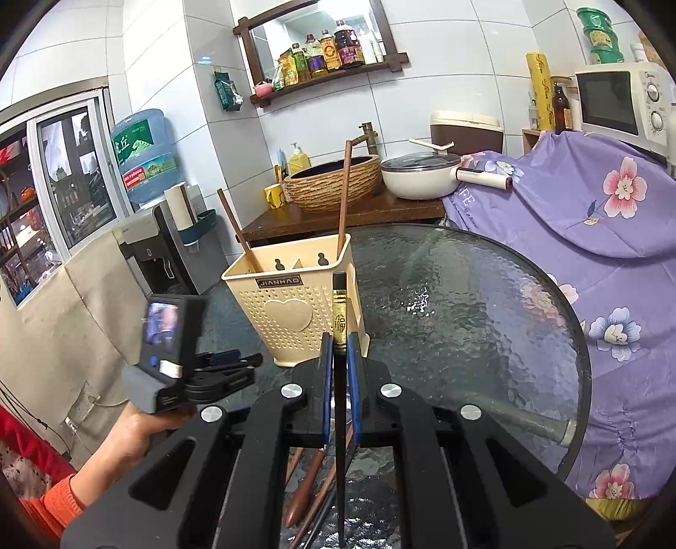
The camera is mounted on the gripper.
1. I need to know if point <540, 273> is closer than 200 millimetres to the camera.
no
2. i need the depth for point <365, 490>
18.0 centimetres
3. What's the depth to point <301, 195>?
90.0 centimetres
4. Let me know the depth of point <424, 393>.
26.1 centimetres
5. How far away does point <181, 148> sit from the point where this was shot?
90.4 centimetres
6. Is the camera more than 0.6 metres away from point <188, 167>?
yes
